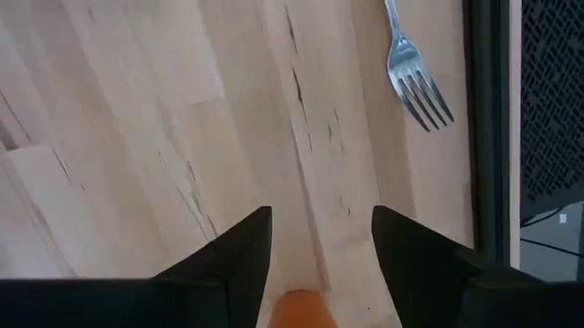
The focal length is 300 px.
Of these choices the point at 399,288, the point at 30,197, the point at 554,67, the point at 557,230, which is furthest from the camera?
the point at 557,230

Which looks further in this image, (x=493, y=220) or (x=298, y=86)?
(x=493, y=220)

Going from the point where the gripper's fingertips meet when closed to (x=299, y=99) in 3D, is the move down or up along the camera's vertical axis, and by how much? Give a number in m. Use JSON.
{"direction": "up", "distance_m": 0.070}

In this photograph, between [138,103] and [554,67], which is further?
[554,67]

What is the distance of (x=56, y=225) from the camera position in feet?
0.81

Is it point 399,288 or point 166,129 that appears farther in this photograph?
point 166,129

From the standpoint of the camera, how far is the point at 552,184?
50.1cm

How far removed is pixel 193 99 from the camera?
22.3 centimetres

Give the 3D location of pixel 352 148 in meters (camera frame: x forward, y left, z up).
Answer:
(0.241, -0.047, 0.015)

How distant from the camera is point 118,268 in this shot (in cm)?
26.3

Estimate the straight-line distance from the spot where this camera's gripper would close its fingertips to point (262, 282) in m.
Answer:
0.03

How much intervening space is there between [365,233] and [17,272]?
31.0 cm

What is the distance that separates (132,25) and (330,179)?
18.6 centimetres

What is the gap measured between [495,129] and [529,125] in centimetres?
32.6

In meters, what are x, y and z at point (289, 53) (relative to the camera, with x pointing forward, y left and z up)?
(0.216, 0.003, 0.083)

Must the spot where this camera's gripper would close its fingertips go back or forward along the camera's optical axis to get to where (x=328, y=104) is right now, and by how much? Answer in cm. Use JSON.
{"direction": "forward", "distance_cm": 12.0}

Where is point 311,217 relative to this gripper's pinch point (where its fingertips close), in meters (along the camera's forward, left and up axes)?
(0.149, -0.004, -0.026)

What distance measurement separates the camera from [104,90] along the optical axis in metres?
0.22

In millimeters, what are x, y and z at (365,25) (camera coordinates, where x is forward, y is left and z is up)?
(213, -51, 103)

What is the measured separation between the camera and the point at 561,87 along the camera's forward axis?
452 millimetres

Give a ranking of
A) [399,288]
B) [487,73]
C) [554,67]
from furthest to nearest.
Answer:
[554,67] > [487,73] > [399,288]

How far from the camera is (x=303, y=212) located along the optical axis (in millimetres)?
256

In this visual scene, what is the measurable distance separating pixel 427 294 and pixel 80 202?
10.67 inches

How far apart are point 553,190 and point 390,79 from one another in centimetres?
48.0

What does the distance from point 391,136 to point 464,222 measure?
4.38 inches

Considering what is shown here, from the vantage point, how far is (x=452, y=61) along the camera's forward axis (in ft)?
0.73

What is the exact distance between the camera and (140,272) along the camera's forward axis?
0.27m
